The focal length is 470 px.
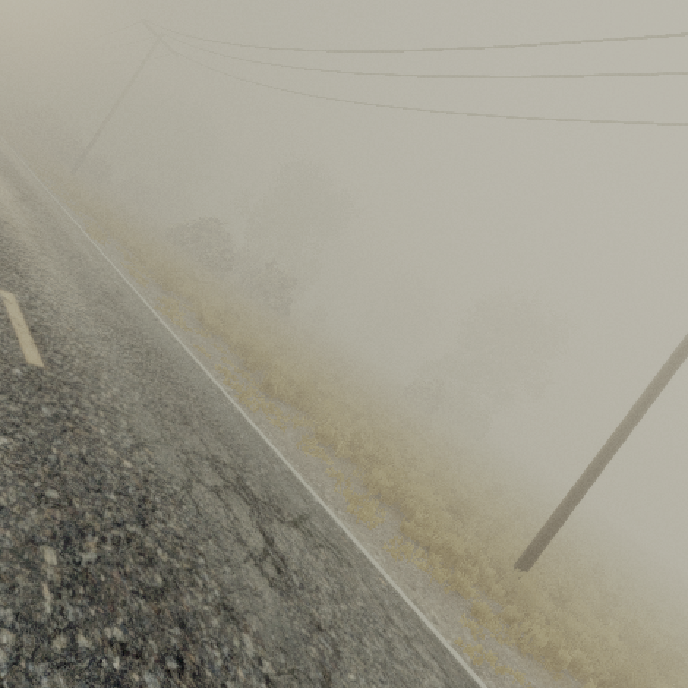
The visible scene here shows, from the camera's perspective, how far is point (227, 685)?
111 inches

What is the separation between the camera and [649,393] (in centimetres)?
888

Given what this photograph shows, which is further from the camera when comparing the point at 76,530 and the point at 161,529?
the point at 161,529

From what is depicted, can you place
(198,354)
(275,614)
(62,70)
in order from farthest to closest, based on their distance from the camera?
1. (62,70)
2. (198,354)
3. (275,614)

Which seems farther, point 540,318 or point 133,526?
point 540,318

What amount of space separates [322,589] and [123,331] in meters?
6.03

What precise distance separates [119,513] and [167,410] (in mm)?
2675

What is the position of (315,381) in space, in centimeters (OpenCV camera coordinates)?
(-106, 150, 1794)

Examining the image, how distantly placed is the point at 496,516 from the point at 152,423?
1104 centimetres

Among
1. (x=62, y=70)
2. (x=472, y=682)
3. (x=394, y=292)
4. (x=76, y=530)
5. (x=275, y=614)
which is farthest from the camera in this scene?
(x=62, y=70)

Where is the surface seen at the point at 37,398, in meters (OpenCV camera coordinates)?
(-2.99, 0.56, 4.72)

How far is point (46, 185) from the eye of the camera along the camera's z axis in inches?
886

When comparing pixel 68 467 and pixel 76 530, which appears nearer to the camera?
pixel 76 530

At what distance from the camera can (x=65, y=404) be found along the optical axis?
16.1 feet

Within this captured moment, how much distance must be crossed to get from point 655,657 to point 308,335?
2491 cm

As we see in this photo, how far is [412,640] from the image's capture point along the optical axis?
15.3 feet

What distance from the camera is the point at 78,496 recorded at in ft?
12.2

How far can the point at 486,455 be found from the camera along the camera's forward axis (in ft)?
97.6

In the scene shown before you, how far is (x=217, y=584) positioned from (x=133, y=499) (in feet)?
3.52

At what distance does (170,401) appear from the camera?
6753mm
